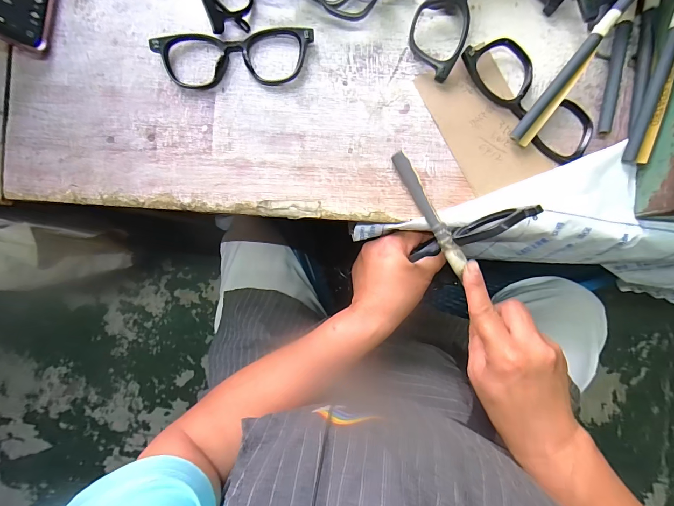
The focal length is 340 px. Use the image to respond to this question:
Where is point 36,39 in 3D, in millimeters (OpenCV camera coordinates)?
(-266, -189, 296)

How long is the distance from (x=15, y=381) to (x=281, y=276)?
111.1 cm

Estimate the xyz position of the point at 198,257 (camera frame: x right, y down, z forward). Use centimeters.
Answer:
(-41.6, 1.2, 100.6)

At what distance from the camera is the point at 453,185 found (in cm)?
29.9

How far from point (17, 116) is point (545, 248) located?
510mm

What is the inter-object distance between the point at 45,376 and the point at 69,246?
2.716 ft

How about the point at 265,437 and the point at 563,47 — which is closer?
the point at 265,437

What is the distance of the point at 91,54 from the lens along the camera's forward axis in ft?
1.011

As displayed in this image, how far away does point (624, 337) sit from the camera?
3.314ft

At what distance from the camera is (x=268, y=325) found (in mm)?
431

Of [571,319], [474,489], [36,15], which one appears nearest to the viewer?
[474,489]

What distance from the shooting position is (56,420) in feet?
3.389

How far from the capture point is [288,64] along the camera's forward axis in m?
0.303

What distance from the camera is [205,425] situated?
0.850ft

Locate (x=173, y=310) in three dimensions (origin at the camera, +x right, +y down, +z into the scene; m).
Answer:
(-0.510, 0.179, 1.045)

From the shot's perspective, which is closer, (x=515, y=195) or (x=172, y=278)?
(x=515, y=195)

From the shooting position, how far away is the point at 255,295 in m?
0.473

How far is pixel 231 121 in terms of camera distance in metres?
0.303

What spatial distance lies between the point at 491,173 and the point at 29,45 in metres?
0.419

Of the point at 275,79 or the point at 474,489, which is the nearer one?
the point at 474,489

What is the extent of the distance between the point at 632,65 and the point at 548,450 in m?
0.327

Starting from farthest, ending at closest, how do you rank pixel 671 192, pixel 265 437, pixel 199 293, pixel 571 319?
pixel 199 293 > pixel 571 319 > pixel 671 192 > pixel 265 437

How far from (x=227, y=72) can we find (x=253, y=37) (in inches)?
1.56
